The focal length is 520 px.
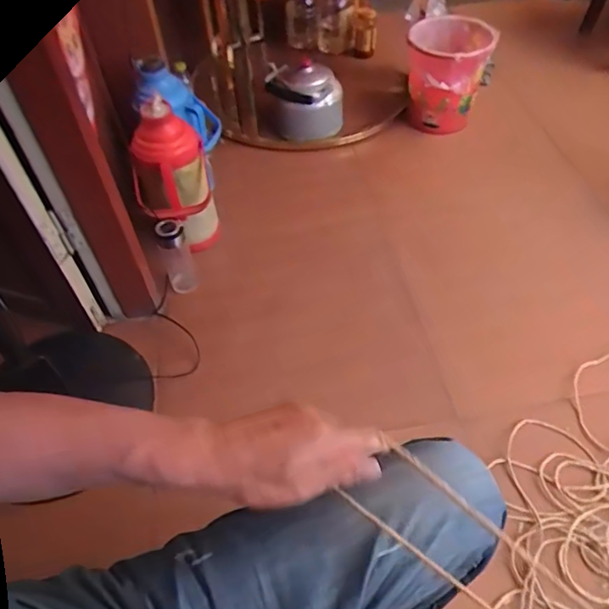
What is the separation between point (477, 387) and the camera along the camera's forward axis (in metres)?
1.081

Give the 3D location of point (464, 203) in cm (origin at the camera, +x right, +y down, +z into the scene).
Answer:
(43.3, -27.5, 142.0)

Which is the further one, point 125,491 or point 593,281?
point 593,281

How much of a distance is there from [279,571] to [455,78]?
138.1 centimetres

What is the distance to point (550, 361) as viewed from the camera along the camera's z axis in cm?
108.8

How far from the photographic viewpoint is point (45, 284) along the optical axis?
3.489 ft

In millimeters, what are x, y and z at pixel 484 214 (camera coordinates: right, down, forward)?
(474, -237, 1377)

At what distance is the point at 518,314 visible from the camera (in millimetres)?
1162

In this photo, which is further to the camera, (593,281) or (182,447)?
(593,281)

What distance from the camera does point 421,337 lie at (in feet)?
3.751

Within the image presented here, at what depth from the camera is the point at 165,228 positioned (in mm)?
1101

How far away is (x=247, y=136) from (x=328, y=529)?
126.7cm

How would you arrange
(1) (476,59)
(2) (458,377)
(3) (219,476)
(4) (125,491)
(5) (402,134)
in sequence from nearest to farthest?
(3) (219,476), (4) (125,491), (2) (458,377), (1) (476,59), (5) (402,134)

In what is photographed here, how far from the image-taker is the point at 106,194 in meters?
0.945

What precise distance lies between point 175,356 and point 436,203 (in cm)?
81.1

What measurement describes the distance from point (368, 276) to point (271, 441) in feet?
3.226

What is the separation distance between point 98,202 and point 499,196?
1003mm

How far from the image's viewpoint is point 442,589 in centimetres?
51.4

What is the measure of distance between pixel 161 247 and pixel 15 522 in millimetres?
592

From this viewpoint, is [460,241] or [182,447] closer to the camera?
[182,447]

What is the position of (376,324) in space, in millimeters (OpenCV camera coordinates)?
(172, 48, 1260)

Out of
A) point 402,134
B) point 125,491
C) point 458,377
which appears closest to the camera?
point 125,491

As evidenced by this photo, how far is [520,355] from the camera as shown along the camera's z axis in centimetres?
109.7
